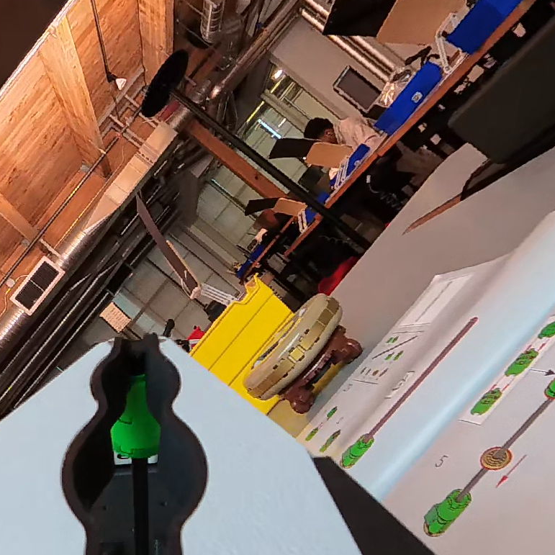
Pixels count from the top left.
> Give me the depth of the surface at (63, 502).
7.6 centimeters.
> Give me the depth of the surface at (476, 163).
70.9 centimeters.
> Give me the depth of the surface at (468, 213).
55.1 centimeters.
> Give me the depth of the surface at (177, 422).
9.9 centimeters.
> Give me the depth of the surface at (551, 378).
22.2 centimeters.
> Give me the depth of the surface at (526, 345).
25.1 centimeters.
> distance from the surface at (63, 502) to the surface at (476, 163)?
68.3 centimeters.
